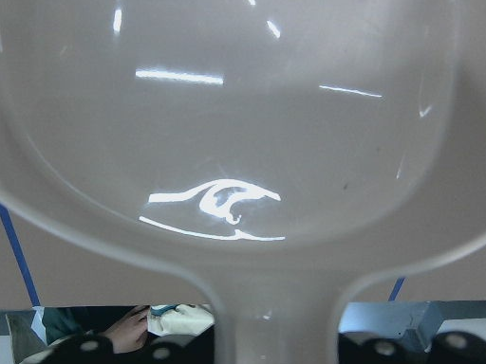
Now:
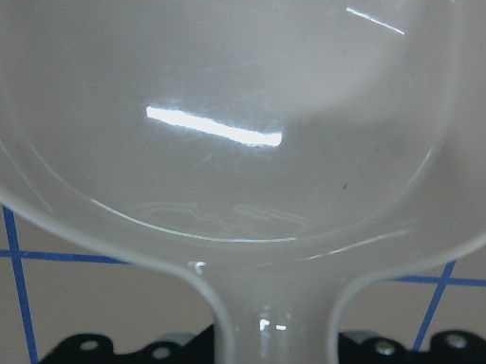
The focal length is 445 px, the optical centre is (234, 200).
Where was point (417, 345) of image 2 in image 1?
hidden
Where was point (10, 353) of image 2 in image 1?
out of view
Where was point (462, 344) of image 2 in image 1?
on the gripper
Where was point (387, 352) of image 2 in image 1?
on the gripper
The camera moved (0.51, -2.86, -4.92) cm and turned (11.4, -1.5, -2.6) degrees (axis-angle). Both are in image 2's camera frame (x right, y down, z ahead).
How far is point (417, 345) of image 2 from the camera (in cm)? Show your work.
In image 1: hidden, so can't triangulate
Depth by eye ≈ 55.6 cm
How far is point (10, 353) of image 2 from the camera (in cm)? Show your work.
In image 1: out of view, so can't triangulate
Depth by eye ≈ 53.5 cm
